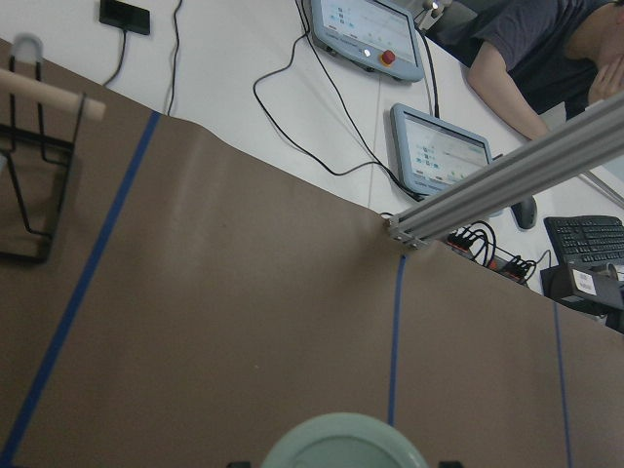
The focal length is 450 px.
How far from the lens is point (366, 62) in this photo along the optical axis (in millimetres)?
961

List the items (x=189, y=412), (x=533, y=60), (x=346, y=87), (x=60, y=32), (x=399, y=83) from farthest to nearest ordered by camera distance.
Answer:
(x=533, y=60) > (x=399, y=83) > (x=346, y=87) > (x=60, y=32) > (x=189, y=412)

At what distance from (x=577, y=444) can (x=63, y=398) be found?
797 mm

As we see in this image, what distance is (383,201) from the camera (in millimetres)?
877

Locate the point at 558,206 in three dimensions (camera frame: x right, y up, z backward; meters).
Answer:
(0.681, 0.082, -1.251)

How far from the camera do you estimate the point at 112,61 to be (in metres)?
0.661

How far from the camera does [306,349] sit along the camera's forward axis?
1.793ft

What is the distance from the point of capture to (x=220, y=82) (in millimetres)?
759

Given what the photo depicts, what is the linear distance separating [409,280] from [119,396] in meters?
0.426

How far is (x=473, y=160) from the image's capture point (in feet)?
3.483

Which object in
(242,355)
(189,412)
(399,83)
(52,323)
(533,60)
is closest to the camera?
(52,323)

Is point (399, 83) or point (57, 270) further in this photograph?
point (399, 83)

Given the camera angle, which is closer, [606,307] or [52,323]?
[52,323]

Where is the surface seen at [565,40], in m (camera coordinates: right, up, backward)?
(0.742, 0.572, -1.316)

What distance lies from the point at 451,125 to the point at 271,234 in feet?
2.145

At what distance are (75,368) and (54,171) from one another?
0.651 ft

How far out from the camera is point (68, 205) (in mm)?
456

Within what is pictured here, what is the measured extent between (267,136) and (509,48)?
832 millimetres

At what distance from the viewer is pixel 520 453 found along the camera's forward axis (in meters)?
0.685

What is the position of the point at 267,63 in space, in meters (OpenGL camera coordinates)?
(-0.082, 0.319, -0.838)

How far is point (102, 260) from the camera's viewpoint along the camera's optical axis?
17.90 inches

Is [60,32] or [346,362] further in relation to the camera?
[60,32]

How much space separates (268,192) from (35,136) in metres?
0.266
